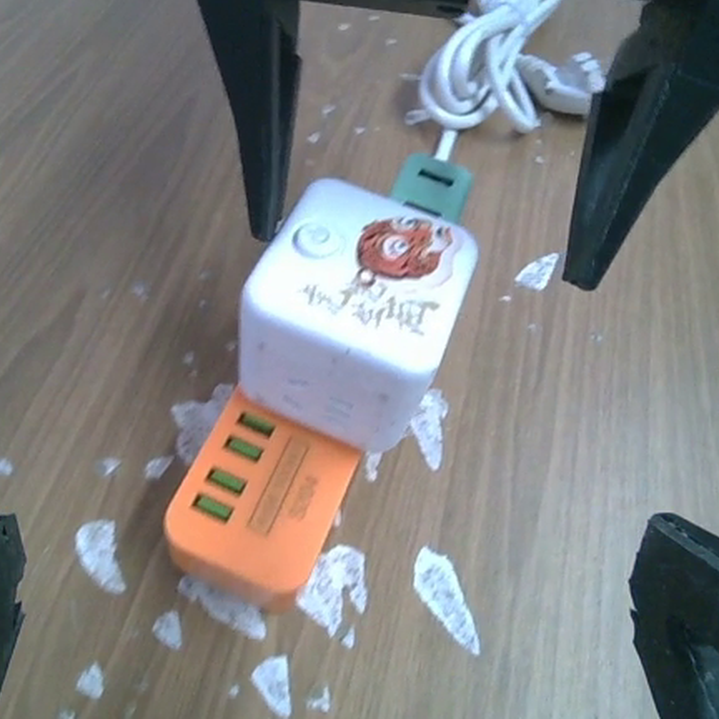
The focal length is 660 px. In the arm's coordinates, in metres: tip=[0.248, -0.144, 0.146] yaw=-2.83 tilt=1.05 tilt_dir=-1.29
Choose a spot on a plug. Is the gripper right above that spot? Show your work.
Plug: at (263, 495)
Spot straight below the gripper: (301, 675)
Gap right in the picture ≈ -0.013 m
Gap up in the picture ≈ 0.047 m
Picture right, in the arm's axes = (cos(yaw), sin(yaw)) = (cos(-2.83), sin(-2.83)) = (-0.952, -0.307)
Picture up, in the arm's axes = (-sin(yaw), cos(yaw)) = (0.307, -0.952)
Move = gap right × picture right + gap up × picture up = -0.013 × (-0.952, -0.307) + 0.047 × (0.307, -0.952) = (0.027, -0.041) m
New position = tip + move = (0.248, -0.144) + (0.027, -0.041) = (0.275, -0.185) m
Distance to move = √(0.027² + (-0.041)²) = 0.049 m
Lined up (within 0.02 m)? 0.049 ≥ 0.02, so no
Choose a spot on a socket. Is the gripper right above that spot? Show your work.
Socket: at (355, 312)
Spot straight below the gripper: (301, 675)
Gap right in the picture ≈ 0.012 m
Gap up in the picture ≈ 0.076 m
Picture right, in the arm's axes = (cos(yaw), sin(yaw)) = (cos(-2.83), sin(-2.83)) = (-0.952, -0.307)
Picture up, in the arm's axes = (-sin(yaw), cos(yaw)) = (0.307, -0.952)
Move = gap right × picture right + gap up × picture up = 0.012 × (-0.952, -0.307) + 0.076 × (0.307, -0.952) = (0.012, -0.076) m
New position = tip + move = (0.248, -0.144) + (0.012, -0.076) = (0.260, -0.220) m
Distance to move = √(0.012² + (-0.076)²) = 0.077 m
Lined up (within 0.02 m)? 0.077 ≥ 0.02, so no
